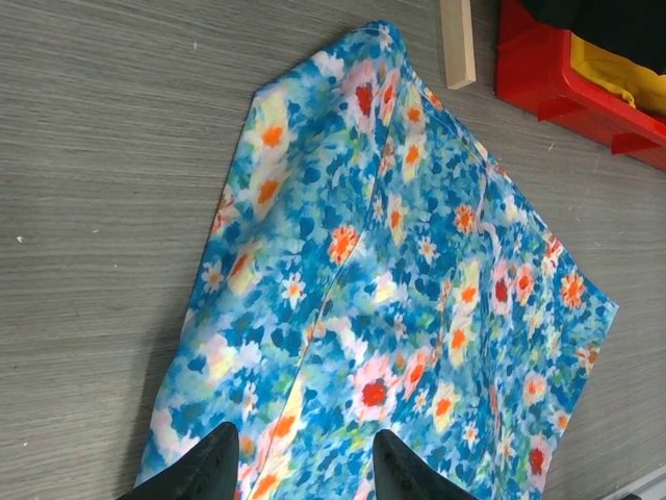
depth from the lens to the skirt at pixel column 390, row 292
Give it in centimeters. 29.5
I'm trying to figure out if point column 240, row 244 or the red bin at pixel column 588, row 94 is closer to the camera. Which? point column 240, row 244
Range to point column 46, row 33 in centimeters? 21.4
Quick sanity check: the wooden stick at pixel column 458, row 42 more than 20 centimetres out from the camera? Yes.
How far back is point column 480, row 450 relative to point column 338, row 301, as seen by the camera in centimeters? 7.6
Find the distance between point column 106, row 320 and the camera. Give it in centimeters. 25.3
